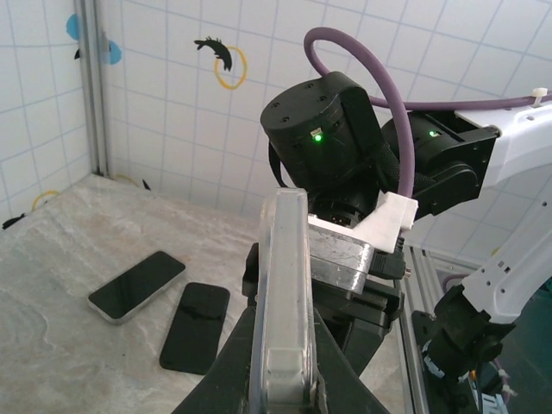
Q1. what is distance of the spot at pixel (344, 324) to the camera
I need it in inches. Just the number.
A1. 8.1

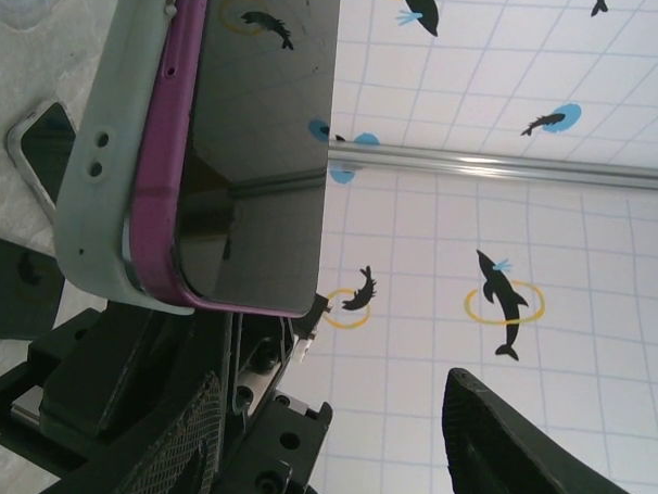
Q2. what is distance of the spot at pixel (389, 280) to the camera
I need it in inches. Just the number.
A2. 28.5

